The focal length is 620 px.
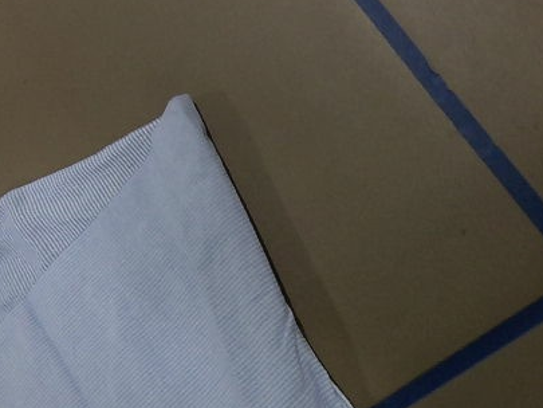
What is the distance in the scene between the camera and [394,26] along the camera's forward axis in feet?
1.124

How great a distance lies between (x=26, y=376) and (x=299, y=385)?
0.201 metres

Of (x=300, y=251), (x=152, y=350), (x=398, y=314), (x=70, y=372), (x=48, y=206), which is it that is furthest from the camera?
(x=48, y=206)

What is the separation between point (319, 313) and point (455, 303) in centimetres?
7.2

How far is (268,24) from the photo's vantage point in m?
0.375

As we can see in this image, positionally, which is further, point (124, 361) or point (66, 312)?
point (66, 312)

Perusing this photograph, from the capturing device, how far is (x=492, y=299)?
30.1 cm

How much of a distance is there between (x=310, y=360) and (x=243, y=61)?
0.593 feet

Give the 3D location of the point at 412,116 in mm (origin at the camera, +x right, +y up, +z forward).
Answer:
(75, 46, 331)

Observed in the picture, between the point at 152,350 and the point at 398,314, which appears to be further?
the point at 152,350

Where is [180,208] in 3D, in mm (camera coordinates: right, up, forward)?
(-54, -3, 366)

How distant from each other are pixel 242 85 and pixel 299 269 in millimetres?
117

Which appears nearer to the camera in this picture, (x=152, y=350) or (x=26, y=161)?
(x=152, y=350)

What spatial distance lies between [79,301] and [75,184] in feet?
0.256

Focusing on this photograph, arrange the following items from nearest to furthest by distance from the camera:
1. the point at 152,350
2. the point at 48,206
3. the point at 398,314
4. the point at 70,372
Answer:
the point at 398,314 < the point at 152,350 < the point at 70,372 < the point at 48,206

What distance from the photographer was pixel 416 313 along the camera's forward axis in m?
0.315

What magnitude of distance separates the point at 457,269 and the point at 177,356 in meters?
0.167

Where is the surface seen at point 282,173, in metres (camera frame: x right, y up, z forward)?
(0.006, 0.017, 0.357)

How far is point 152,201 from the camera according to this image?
1.262 feet

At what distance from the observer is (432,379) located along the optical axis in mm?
307

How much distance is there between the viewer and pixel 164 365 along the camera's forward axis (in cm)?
36.4

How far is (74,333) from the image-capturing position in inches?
15.57

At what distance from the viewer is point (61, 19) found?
444 millimetres
